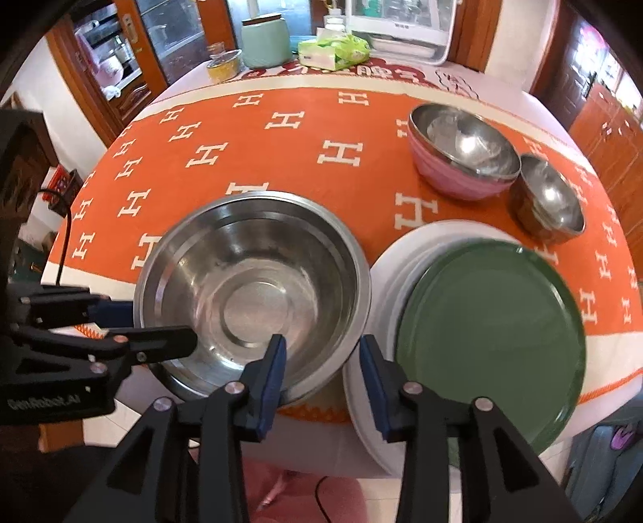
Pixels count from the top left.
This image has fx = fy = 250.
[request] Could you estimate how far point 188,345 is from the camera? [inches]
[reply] About 4.8 inches from the camera.
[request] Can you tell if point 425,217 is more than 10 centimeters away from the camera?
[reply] Yes.
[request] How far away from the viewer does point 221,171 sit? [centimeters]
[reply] About 25.1 centimeters.
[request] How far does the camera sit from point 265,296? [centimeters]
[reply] It's about 18.5 centimeters away.
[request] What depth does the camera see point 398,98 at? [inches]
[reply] The depth is 12.1 inches.
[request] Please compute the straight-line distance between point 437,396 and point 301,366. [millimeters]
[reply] About 97 millimeters.
